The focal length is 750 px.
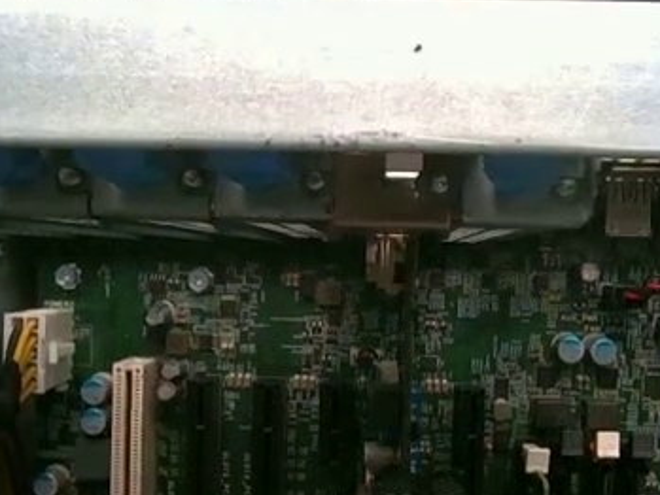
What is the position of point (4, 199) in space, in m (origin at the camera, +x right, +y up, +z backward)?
(-0.055, 0.008, -0.129)

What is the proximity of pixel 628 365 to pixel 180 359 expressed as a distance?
0.453 feet

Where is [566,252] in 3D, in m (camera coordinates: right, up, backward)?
(0.072, -0.001, -0.223)

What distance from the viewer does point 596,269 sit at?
212 mm

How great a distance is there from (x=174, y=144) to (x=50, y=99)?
0.048 ft

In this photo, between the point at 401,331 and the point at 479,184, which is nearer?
the point at 479,184

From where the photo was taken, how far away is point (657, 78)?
0.257ft

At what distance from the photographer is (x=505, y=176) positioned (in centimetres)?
11.5

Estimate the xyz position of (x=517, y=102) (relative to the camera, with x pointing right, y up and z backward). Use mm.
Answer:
(20, 16, -79)

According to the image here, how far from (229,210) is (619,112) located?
0.221ft

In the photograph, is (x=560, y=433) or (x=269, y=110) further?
(x=560, y=433)

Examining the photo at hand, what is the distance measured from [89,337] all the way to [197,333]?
34mm

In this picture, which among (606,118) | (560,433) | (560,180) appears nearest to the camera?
(606,118)

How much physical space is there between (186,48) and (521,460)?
0.559 feet

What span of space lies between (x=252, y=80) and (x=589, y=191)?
0.07m

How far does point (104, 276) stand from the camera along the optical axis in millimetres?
236

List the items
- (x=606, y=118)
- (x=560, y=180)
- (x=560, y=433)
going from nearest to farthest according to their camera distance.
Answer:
(x=606, y=118) → (x=560, y=180) → (x=560, y=433)

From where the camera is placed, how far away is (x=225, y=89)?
8.2 cm

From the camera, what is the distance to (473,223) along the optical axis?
12.5 cm

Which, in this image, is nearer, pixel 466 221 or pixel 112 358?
pixel 466 221

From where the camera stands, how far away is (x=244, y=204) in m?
0.12

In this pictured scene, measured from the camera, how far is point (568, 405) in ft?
0.72

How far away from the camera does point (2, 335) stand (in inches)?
9.03
